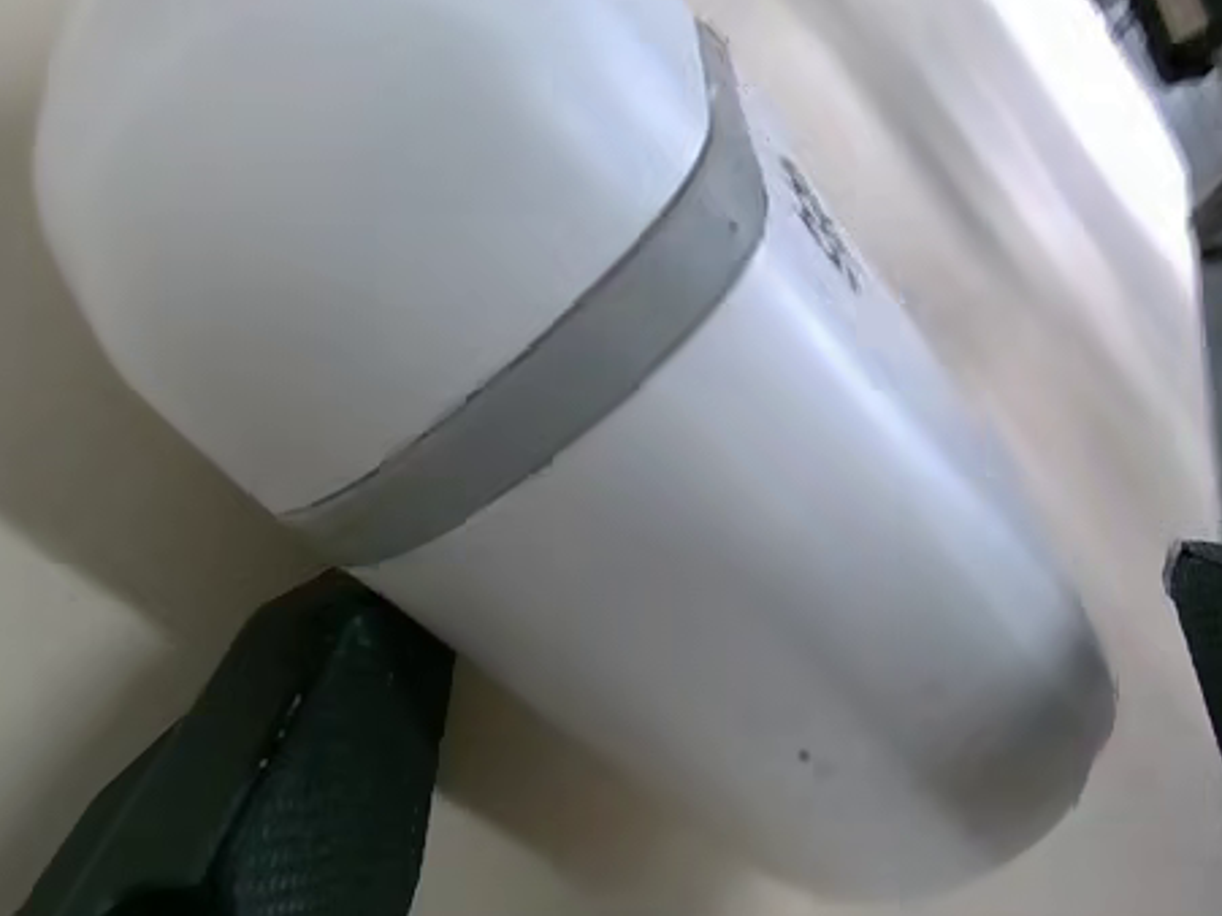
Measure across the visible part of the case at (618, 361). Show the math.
Actual span ≈ 4.0 cm
Edges: (364, 573), (817, 197)
Apparent span = √((817 − 364)² + (573 − 197)²) = 589 px
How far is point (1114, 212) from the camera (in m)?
0.356
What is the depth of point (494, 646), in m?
0.077
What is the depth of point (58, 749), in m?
0.070
